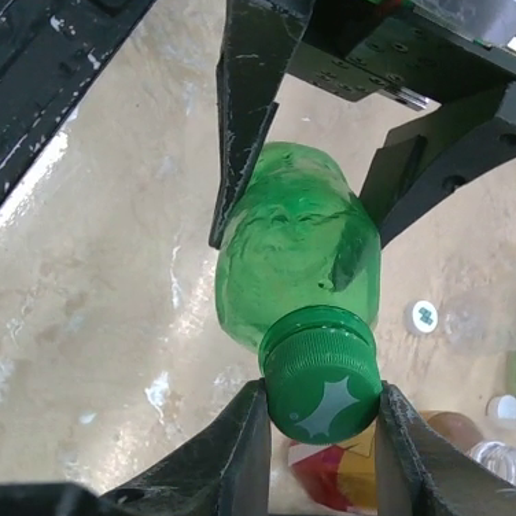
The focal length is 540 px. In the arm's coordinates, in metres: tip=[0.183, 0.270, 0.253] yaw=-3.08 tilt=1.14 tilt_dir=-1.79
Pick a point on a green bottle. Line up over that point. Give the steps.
Green bottle: pixel (298, 260)
Going straight down, the gripper lands at: (324, 395)
Gap right in the image ≈ -0.004 m
Gap up in the image ≈ 0.041 m
Image right, in the arm's axes = (cos(yaw), sin(yaw)) = (cos(-3.08), sin(-3.08)) = (-0.998, -0.062)
Image up, in the arm's axes = (-sin(yaw), cos(yaw)) = (0.062, -0.998)
Move = gap right × image right + gap up × image up = -0.004 × (-0.998, -0.062) + 0.041 × (0.062, -0.998) = (0.007, -0.041) m
Target = tip + move = (0.183, 0.270) + (0.007, -0.041) = (0.190, 0.229) m
Distance to move = √(0.007² + (-0.041)²) = 0.042 m
Lined up to begin with (within 0.02 m)? 0.042 ≥ 0.02, so no
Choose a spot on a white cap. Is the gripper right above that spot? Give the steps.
White cap: pixel (502, 408)
Going straight down, the gripper lands at: (324, 395)
Gap right in the image ≈ 0.333 m
Gap up in the image ≈ 0.012 m (as if seen from straight overhead; perspective puts the point's pixel below the landing spot)
Image right, in the arm's axes = (cos(yaw), sin(yaw)) = (cos(-3.08), sin(-3.08)) = (-0.998, -0.062)
Image up, in the arm's axes = (-sin(yaw), cos(yaw)) = (0.062, -0.998)
Move = gap right × image right + gap up × image up = 0.333 × (-0.998, -0.062) + 0.012 × (0.062, -0.998) = (-0.332, -0.033) m
Target = tip + move = (0.183, 0.270) + (-0.332, -0.033) = (-0.149, 0.237) m
Distance to move = √((-0.332)² + (-0.033)²) = 0.334 m
Lined up (within 0.02 m)? 0.334 ≥ 0.02, so no
